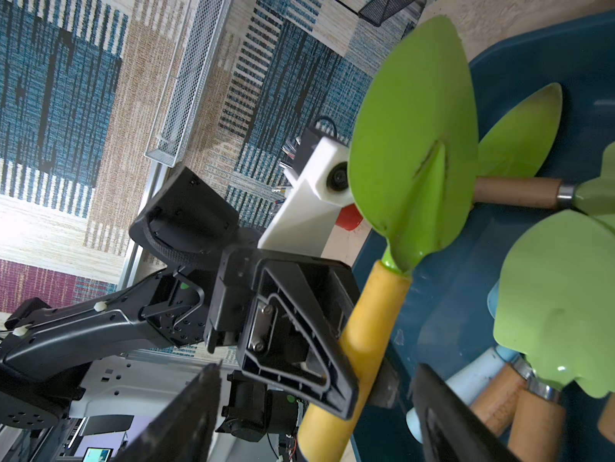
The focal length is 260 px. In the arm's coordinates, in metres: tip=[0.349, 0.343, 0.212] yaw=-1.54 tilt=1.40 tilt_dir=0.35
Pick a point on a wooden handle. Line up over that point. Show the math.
Wooden handle: pixel (535, 438)
Where the gripper would land: (589, 424)
Gap right in the image ≈ -0.020 m
Gap up in the image ≈ -0.006 m
Image right, in the arm's axes = (cos(yaw), sin(yaw)) = (cos(-1.54), sin(-1.54)) = (0.031, -1.000)
Image up, in the arm's axes = (-sin(yaw), cos(yaw)) = (1.000, 0.031)
Move = gap right × image right + gap up × image up = -0.020 × (0.031, -1.000) + (-0.006) × (1.000, 0.031) = (-0.007, 0.020) m
Target = tip + move = (0.349, 0.343) + (-0.007, 0.020) = (0.342, 0.363) m
Length of the move = √((-0.007)² + 0.020²) = 0.021 m
Lined up before moving (within 0.02 m)? 0.021 ≥ 0.02, so no
